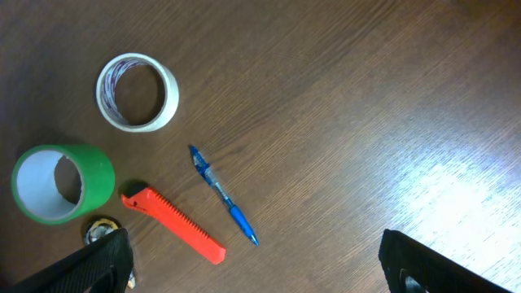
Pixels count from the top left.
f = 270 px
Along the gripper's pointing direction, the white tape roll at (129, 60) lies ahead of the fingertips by 25.0 cm.
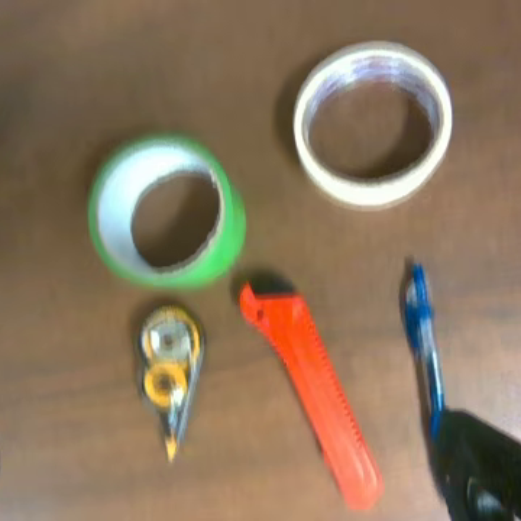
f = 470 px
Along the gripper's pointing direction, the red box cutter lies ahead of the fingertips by 18.2 cm.
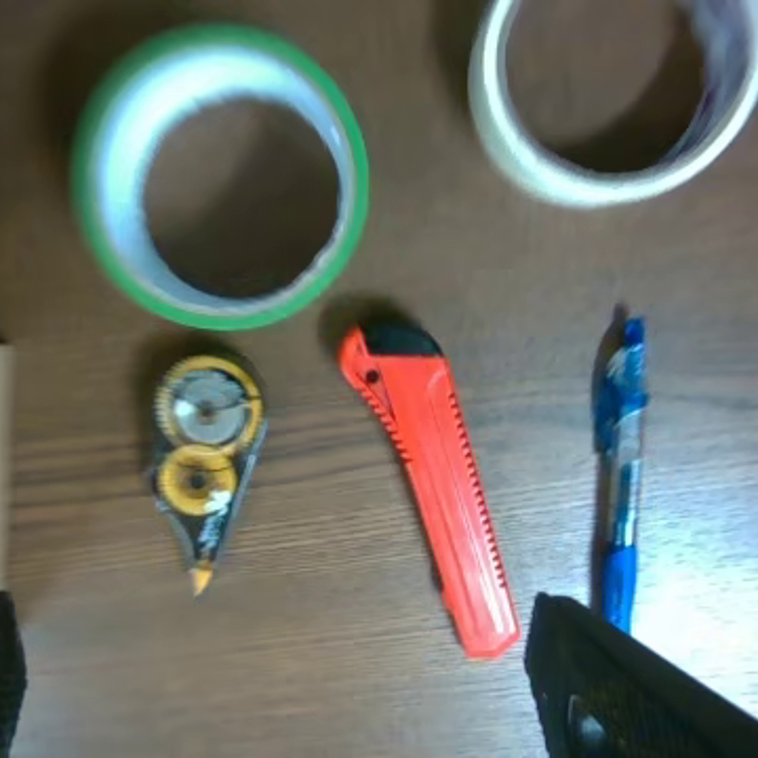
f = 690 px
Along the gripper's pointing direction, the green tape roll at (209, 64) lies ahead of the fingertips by 16.2 cm.
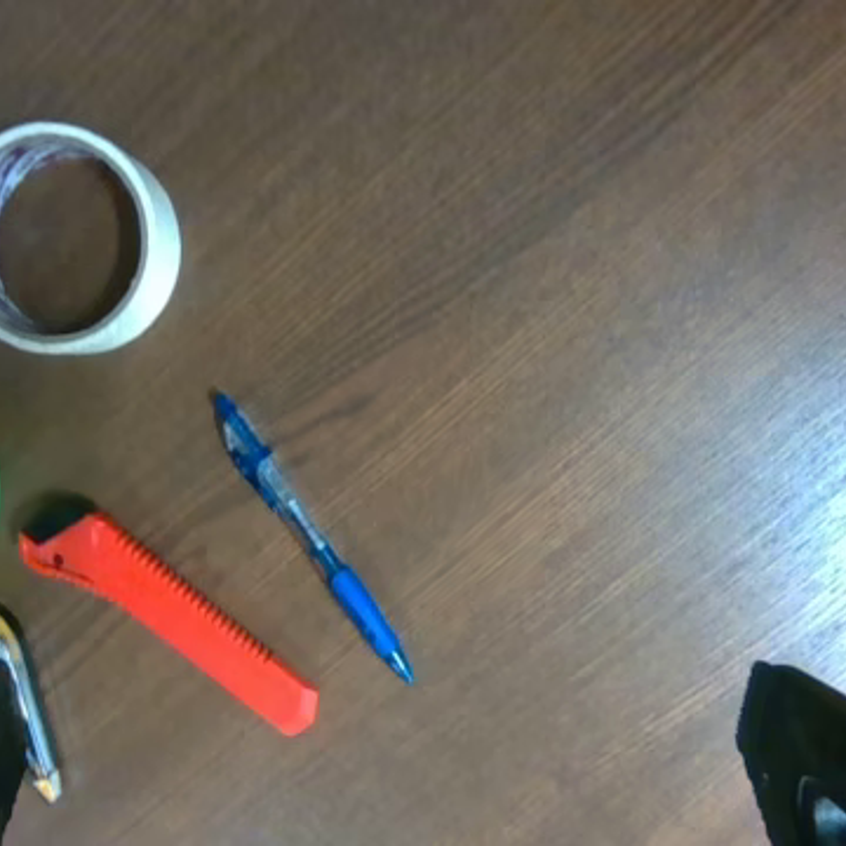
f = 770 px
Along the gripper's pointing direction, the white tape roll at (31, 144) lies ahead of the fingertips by 25.0 cm.
